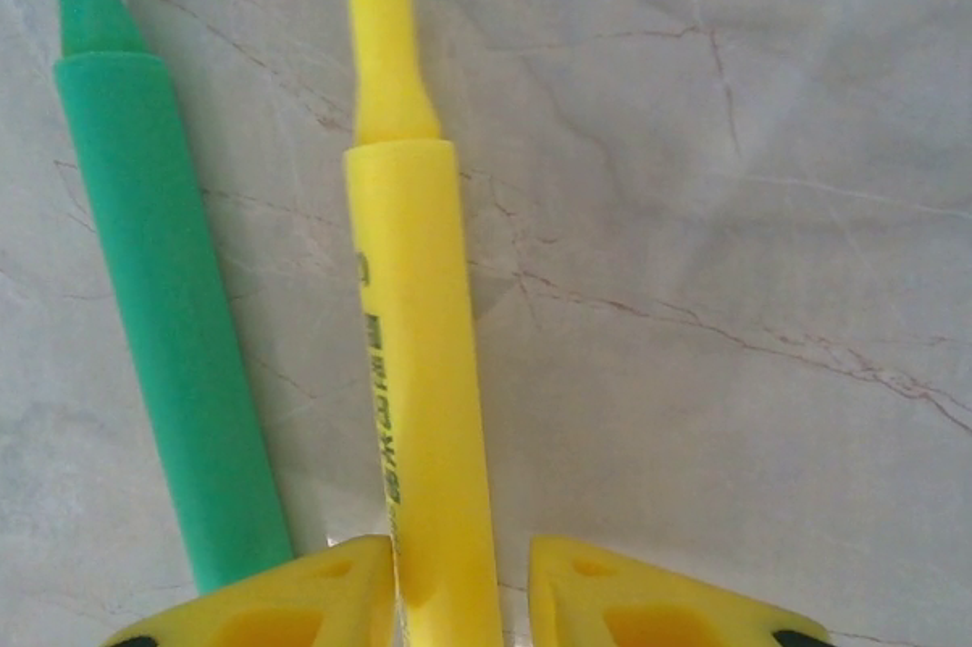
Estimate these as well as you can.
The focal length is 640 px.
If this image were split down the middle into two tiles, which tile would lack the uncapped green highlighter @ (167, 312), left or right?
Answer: right
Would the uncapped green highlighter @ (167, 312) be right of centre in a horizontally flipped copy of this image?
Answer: yes
